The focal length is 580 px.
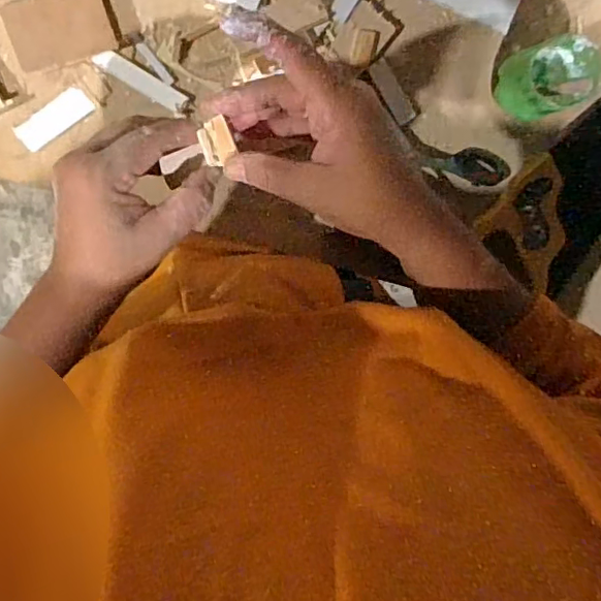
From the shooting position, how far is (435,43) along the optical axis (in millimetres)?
488

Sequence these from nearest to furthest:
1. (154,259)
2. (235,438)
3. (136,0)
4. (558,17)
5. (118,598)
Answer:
1. (118,598)
2. (235,438)
3. (154,259)
4. (136,0)
5. (558,17)

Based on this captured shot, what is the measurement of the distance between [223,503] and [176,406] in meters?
0.059

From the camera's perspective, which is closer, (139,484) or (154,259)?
(139,484)

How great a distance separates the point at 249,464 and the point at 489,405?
4.78 inches

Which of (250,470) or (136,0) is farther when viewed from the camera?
(136,0)

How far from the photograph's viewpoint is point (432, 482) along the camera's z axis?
0.846 feet

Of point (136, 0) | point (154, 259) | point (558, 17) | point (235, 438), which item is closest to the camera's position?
point (235, 438)

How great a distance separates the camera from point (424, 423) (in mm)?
282

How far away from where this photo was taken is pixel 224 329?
33.7cm

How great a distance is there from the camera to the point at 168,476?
255 mm

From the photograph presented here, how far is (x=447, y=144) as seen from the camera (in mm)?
506

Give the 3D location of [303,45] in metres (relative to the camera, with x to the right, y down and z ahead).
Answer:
(0.001, -0.131, 0.289)

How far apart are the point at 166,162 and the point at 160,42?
0.157m

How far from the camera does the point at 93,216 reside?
1.051 feet

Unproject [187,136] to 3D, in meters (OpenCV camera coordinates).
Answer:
(-0.068, -0.098, 0.338)

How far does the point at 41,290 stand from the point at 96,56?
21.5 cm

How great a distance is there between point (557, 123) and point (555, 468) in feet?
1.159

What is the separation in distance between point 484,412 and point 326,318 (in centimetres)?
10.5

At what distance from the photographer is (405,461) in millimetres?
265

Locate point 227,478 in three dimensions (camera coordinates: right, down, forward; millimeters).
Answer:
(-32, 78, 259)

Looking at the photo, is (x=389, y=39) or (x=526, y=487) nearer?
(x=526, y=487)

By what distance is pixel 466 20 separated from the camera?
0.485 meters
